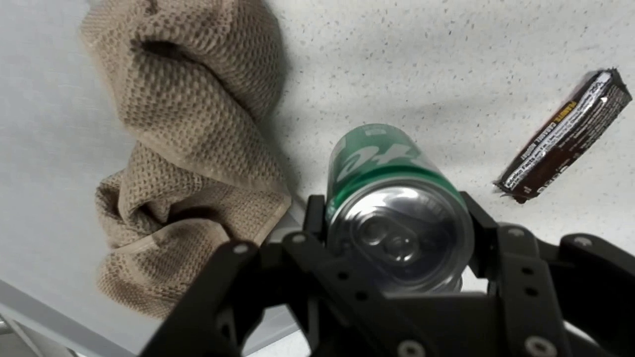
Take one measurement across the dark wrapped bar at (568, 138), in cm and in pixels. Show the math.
True span ≈ 3.7 cm
Edge pixels: (548, 121), (584, 152)
Apparent span = sqrt((584 - 548)^2 + (152 - 121)^2) = 48 px
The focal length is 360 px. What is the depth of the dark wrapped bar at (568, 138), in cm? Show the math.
Depth = focal length * true span / apparent span = 360 * 3.7 / 48 = 27.8 cm
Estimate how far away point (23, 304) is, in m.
0.359
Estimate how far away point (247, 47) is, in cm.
22.3
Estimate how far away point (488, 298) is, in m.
0.093
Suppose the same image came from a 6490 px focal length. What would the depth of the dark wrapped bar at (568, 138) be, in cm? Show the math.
Depth = focal length * true span / apparent span = 6490 * 3.7 / 48 = 500.3 cm
